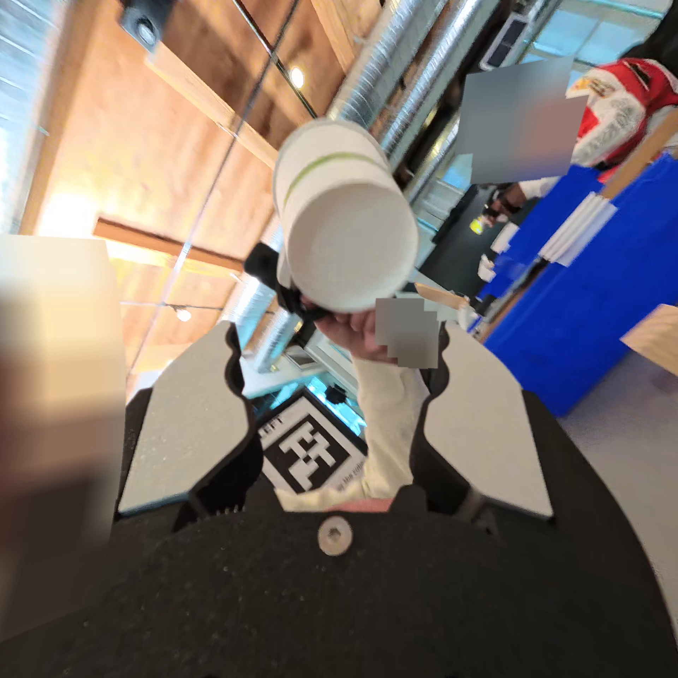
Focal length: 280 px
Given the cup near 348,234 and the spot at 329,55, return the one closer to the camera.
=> the cup near 348,234
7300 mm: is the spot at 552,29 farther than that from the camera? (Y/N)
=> N
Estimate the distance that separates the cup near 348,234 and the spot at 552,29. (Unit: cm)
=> approximately 714 cm
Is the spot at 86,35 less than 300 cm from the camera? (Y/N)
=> Y
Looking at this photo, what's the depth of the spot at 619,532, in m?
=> approximately 0.05 m
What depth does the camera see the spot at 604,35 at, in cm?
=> approximately 411 cm
